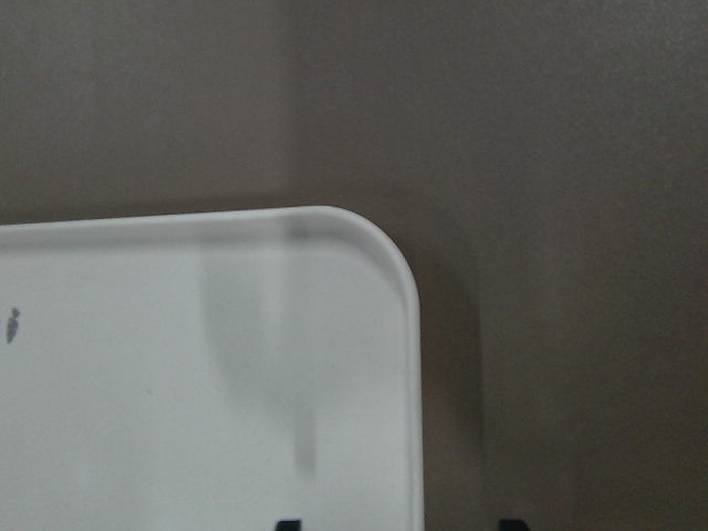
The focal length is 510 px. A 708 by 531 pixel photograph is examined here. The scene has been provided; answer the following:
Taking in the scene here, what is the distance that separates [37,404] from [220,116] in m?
0.136

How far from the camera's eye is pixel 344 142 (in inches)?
6.86

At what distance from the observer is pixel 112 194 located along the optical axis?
21.2 centimetres

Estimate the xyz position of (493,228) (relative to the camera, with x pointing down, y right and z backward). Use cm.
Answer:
(-1.1, 4.3, -15.8)

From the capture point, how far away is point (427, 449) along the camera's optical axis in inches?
6.52

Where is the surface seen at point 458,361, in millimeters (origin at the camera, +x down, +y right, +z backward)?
(31, 33, -162)

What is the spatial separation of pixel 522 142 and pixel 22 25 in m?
0.227

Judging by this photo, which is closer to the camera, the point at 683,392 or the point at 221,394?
the point at 683,392

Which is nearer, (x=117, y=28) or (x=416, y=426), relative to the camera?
(x=416, y=426)

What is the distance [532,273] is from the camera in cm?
15.4

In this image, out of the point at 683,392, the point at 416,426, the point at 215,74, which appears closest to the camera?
the point at 683,392

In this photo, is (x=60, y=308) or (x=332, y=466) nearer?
(x=332, y=466)

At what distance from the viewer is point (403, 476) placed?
6.53 inches

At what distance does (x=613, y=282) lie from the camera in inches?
5.76

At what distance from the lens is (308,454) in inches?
6.89

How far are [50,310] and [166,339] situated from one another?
0.182ft

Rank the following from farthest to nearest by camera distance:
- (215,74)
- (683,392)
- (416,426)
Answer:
(215,74)
(416,426)
(683,392)

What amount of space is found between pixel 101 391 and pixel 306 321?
89 millimetres

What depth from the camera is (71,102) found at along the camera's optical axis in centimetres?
22.0

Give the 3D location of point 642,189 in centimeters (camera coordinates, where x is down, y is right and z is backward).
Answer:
(-2.1, 8.1, -14.3)

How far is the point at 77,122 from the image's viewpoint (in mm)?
219

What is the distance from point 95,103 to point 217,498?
0.546 feet

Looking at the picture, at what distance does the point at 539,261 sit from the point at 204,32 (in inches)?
5.87
